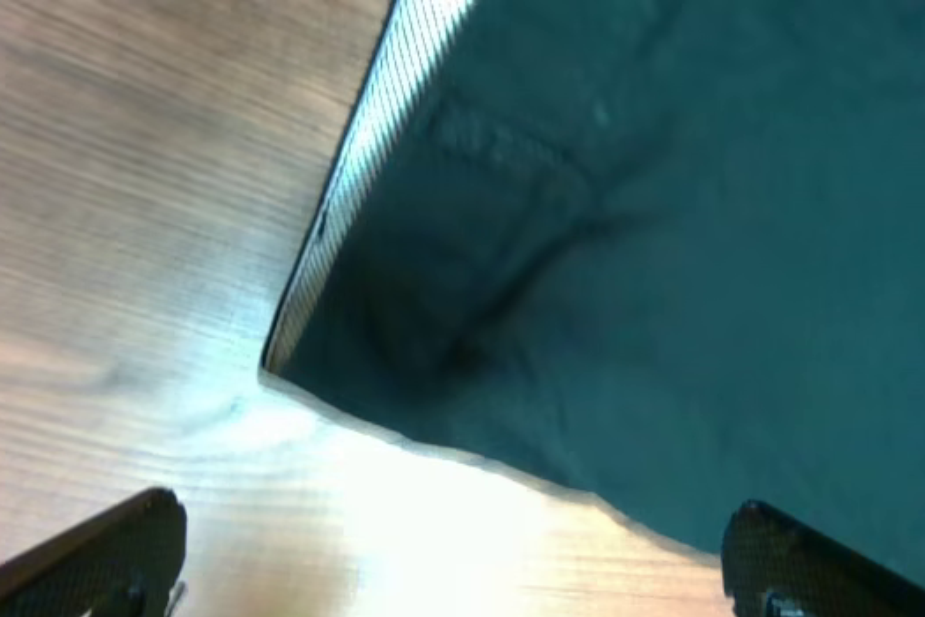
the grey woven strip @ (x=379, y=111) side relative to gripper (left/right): left
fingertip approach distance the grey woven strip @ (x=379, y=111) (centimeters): 9.1
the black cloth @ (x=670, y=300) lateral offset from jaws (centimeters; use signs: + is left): -7.2
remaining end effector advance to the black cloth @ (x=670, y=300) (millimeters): 105
